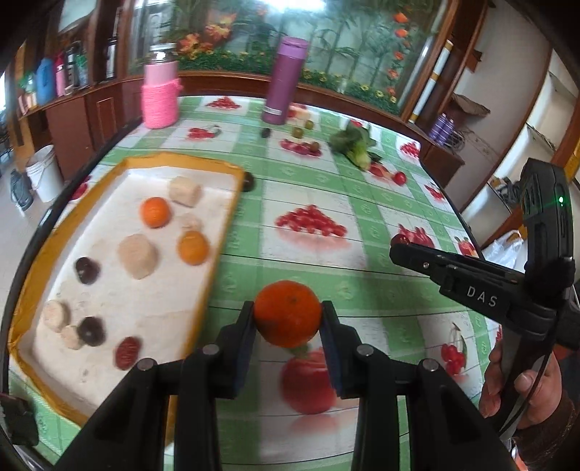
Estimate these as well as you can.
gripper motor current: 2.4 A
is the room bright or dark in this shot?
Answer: it's fairly bright, with daylight coming in from the windows.
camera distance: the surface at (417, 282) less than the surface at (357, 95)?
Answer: Yes
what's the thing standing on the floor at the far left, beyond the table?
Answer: it's a white bucket.
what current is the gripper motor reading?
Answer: the gripper motor current is 2.4 A.
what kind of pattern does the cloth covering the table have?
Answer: green and white checks with red fruit
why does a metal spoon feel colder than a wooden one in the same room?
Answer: metal conducts heat away from your hand faster than wood does.
